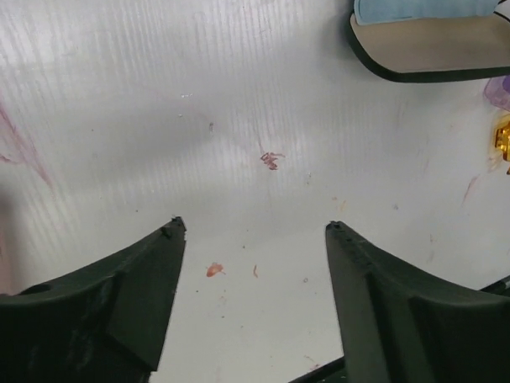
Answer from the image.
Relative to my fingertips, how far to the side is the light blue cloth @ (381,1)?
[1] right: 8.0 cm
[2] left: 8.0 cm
[1] right: 8.0 cm
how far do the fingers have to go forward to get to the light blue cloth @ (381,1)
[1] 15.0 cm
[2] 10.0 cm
[1] 15.0 cm
